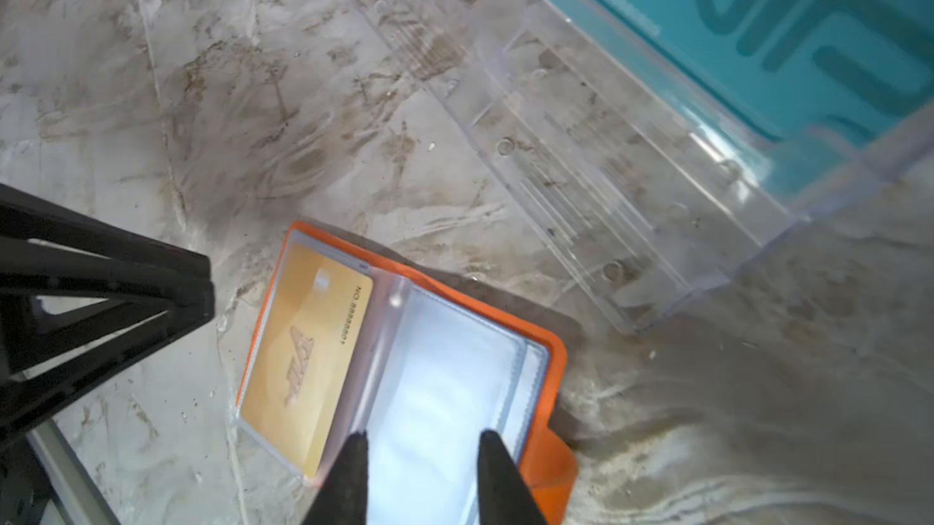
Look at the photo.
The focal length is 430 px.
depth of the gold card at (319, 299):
19.6 centimetres
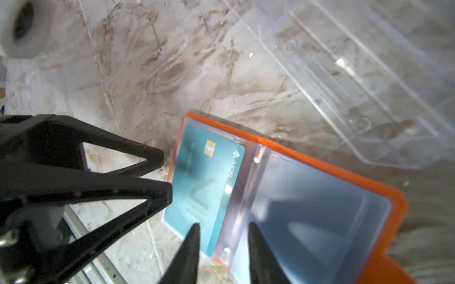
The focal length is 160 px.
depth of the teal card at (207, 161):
12.2 centimetres
